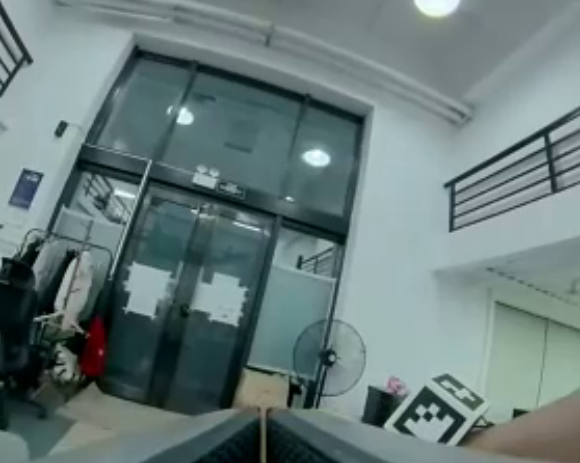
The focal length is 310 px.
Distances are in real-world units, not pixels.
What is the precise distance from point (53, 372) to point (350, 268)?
10.876 ft

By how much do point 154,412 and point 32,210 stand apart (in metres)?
2.566

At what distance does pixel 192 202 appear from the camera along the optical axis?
361.0 cm

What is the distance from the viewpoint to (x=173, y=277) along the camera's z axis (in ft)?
10.898

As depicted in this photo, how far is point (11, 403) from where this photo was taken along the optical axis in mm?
1683

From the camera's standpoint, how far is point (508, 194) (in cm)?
321.9

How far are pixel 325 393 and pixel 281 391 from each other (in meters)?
0.498

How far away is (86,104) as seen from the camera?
128.31 inches

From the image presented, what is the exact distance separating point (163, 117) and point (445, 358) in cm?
487.4

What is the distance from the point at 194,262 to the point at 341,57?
333.5 cm

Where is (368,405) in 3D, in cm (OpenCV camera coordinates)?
(83.4, 175.8, 288.3)

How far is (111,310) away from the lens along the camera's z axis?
302.5cm

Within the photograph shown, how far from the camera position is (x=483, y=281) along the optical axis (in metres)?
4.176

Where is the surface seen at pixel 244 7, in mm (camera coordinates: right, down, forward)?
(-581, -3188, 3932)

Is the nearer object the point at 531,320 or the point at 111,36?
the point at 111,36

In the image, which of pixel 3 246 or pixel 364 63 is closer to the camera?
pixel 3 246

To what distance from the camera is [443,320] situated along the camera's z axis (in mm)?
3822

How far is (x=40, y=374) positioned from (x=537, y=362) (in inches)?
264.01

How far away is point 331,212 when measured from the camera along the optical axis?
4.134m

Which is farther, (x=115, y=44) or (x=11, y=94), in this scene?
(x=115, y=44)

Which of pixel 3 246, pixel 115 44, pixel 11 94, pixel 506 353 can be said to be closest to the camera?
pixel 3 246

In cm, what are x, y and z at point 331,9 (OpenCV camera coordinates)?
(62.7, -312.2, 396.0)

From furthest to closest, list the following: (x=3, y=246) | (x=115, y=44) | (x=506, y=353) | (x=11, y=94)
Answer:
(x=506, y=353) > (x=115, y=44) > (x=11, y=94) > (x=3, y=246)
